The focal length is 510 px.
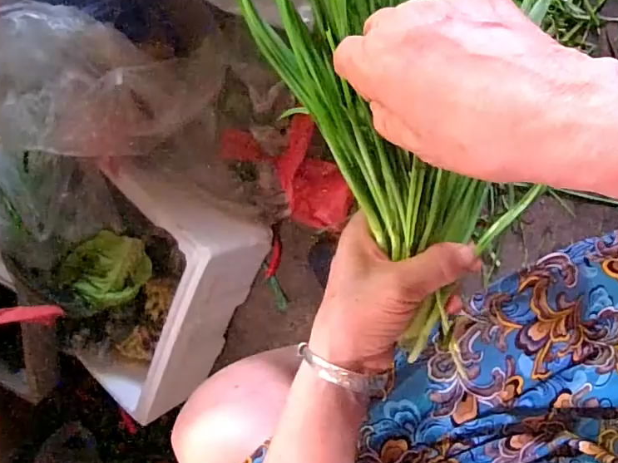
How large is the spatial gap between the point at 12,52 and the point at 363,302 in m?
0.597

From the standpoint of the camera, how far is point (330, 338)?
0.294 metres

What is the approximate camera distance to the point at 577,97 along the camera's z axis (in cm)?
15.9

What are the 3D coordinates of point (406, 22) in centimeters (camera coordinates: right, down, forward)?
(3.7, -8.4, 19.2)

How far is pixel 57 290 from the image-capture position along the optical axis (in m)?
0.759

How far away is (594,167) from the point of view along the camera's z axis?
0.519 ft

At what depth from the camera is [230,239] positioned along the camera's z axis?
74.6 centimetres

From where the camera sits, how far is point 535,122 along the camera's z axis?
0.165 meters

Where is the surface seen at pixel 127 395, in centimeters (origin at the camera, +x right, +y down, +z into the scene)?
(-33.3, 28.6, 84.2)

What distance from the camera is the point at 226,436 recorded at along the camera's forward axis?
37.0 cm

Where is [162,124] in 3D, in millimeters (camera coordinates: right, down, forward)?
(-210, -147, 690)

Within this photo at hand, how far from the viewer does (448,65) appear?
0.594ft

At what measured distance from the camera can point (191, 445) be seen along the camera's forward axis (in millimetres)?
379
